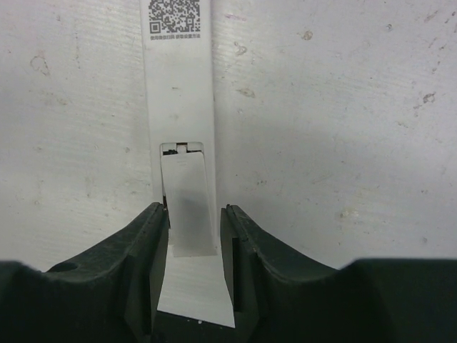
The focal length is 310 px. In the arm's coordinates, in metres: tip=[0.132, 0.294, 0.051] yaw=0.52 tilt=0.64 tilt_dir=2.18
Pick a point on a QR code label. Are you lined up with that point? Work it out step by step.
QR code label: at (182, 24)
Spot straight below the gripper: (197, 193)
Error right in the picture ≈ -0.008 m
Error up in the picture ≈ 0.087 m
Picture right, in the arm's axes = (cos(yaw), sin(yaw)) = (cos(0.52), sin(0.52)) = (0.868, 0.497)
Picture up, in the arm's axes = (-sin(yaw), cos(yaw)) = (-0.497, 0.868)
Move = error right × picture right + error up × picture up = -0.008 × (0.868, 0.497) + 0.087 × (-0.497, 0.868) = (-0.050, 0.072) m
Goal = tip + move = (0.132, 0.294) + (-0.050, 0.072) = (0.082, 0.366) m
Length of the move = √((-0.050)² + 0.072²) = 0.088 m
Lined up (within 0.02 m)? 0.088 ≥ 0.02, so no
